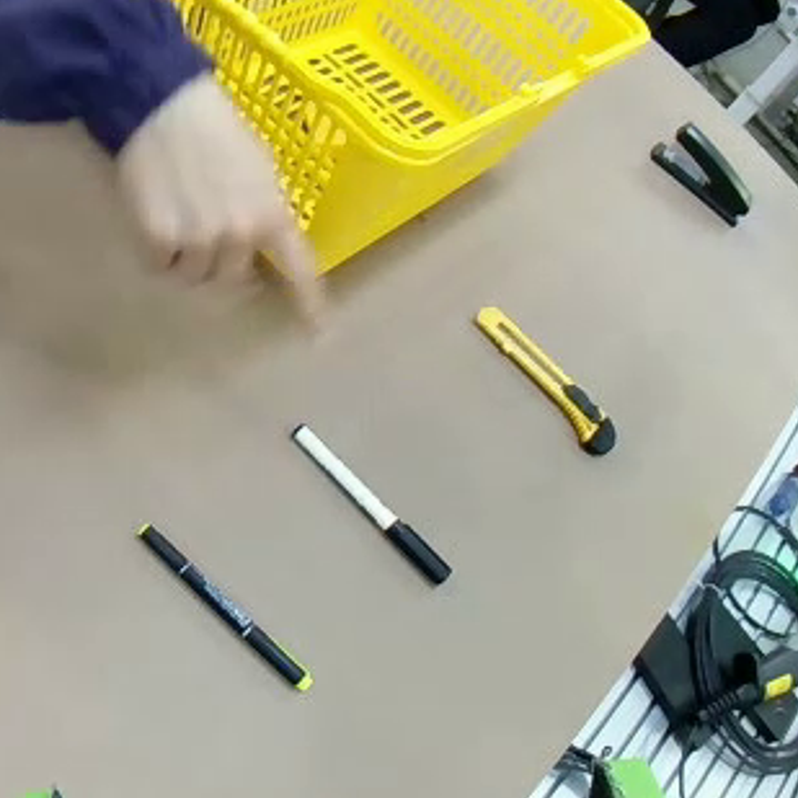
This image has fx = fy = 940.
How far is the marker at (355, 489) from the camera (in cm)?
60.7
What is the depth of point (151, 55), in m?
0.45
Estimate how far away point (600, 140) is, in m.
0.86
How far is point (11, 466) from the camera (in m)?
0.54
